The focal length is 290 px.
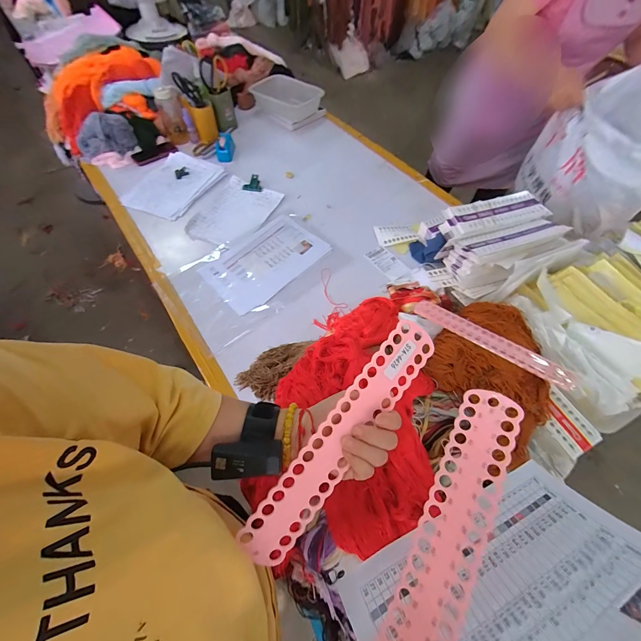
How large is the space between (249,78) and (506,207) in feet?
4.124

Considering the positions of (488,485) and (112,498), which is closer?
(112,498)

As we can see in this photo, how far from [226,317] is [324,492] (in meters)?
0.557

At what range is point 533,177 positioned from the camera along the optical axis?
101.9 cm

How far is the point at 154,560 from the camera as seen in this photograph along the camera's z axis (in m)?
0.183

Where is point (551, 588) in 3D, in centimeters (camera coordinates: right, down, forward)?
(22.7, 26.3, 28.8)

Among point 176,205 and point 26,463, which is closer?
point 26,463

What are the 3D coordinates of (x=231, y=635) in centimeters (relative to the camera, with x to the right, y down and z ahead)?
(-6.6, 23.5, 21.9)

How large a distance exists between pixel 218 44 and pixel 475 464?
1.902 m

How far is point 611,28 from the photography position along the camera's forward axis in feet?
2.558

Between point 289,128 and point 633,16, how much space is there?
1.059 m

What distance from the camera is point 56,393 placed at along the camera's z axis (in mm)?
199

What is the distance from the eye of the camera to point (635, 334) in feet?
1.920

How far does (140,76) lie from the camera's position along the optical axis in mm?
1048

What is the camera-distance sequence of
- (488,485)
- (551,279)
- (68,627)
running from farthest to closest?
1. (551,279)
2. (488,485)
3. (68,627)

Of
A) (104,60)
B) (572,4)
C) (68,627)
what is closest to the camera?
(68,627)

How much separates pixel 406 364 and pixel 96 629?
303 mm

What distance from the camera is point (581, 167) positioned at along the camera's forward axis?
87.1 cm

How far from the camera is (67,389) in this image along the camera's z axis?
206 millimetres

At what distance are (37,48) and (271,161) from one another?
45.07 inches

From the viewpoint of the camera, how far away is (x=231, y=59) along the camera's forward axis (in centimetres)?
133.4

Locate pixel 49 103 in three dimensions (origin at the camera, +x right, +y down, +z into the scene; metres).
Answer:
(-1.014, -0.814, 1.098)

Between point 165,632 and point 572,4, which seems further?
point 572,4
